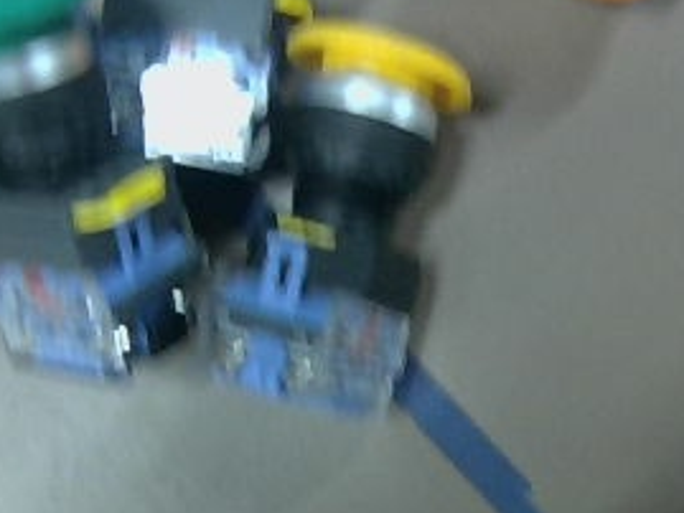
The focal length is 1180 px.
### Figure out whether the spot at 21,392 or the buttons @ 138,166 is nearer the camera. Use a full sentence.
Looking at the buttons @ 138,166 and the spot at 21,392, what sits nearer the lens is the buttons @ 138,166.

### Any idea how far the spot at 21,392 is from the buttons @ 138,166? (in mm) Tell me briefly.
From the spot at 21,392 to the buttons @ 138,166 it is 69mm.

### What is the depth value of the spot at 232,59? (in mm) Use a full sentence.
Looking through the camera, the spot at 232,59 is about 246mm away.

